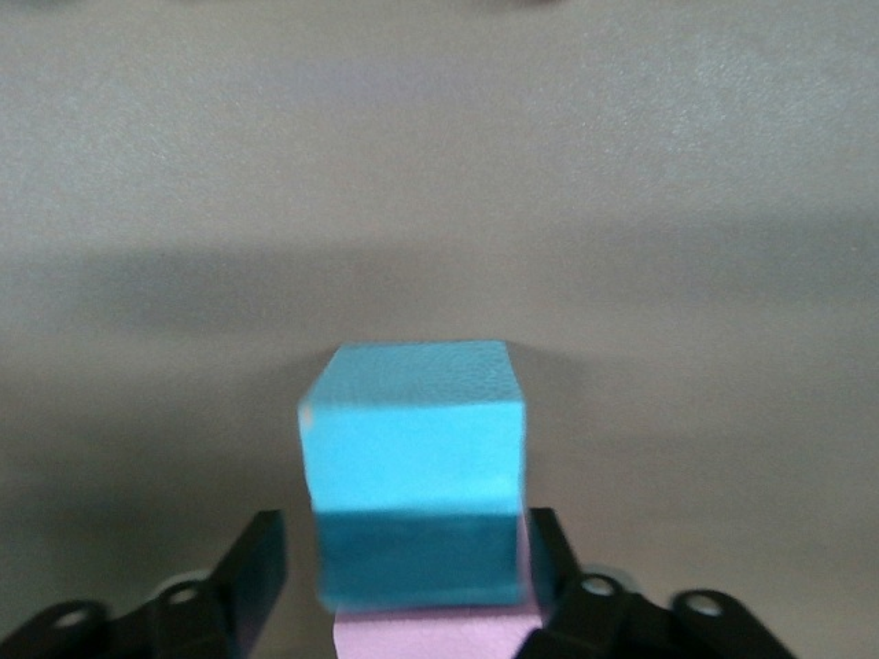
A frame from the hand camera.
Q: the move, not forward, that aims the claw at the pink block? Reply in plain English.
A: Roughly 21 millimeters right and 20 millimeters down.
